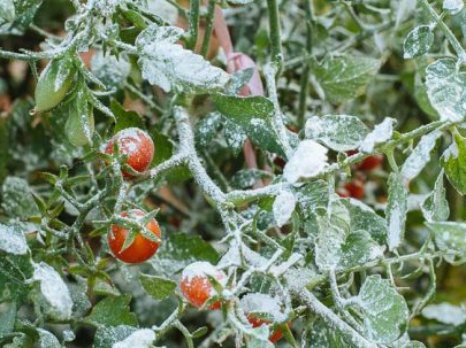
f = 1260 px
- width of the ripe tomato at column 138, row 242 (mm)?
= 26
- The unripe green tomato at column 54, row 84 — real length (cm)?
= 2.8
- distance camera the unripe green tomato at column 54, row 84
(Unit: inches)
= 23.9
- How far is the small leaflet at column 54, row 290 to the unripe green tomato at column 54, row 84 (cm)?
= 10.1
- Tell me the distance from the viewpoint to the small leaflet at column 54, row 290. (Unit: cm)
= 58.0
